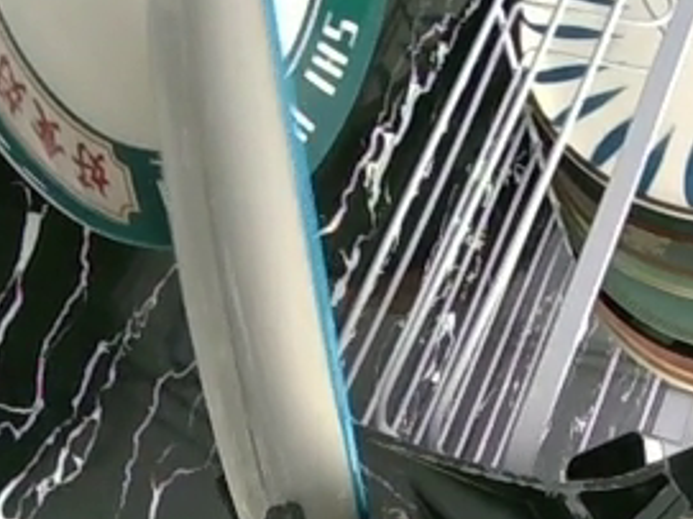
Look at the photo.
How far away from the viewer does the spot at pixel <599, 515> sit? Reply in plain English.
Measured from the camera, the spot at pixel <599, 515> is 29.0 cm away.
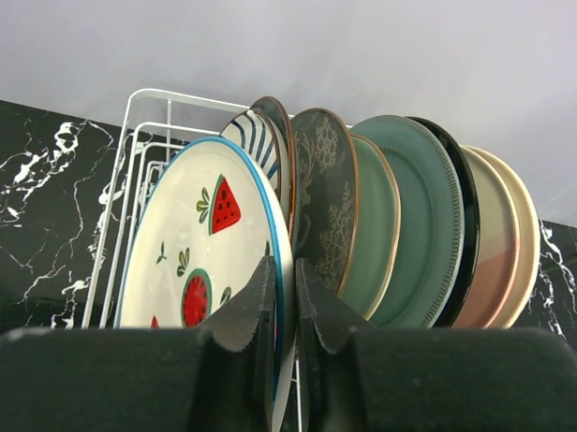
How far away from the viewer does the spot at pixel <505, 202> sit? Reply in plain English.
Measured from the camera, the spot at pixel <505, 202> is 28.0 cm away.
